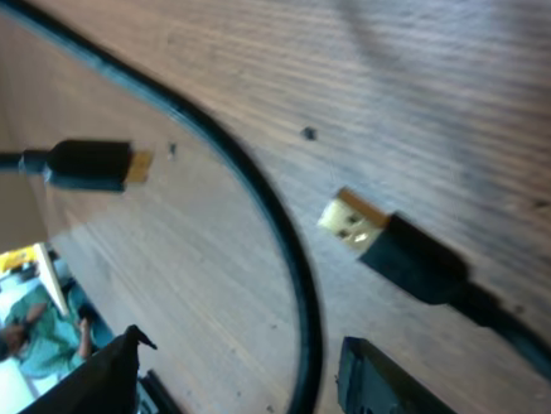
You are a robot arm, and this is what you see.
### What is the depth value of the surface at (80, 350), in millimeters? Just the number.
2272

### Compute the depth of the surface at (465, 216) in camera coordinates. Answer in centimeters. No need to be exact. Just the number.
11

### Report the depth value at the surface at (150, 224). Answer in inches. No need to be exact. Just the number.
11

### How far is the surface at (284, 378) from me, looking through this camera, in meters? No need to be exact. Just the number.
0.21

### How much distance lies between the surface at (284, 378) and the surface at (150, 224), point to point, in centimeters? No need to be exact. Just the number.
14

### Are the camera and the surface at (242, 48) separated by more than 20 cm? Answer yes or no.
no

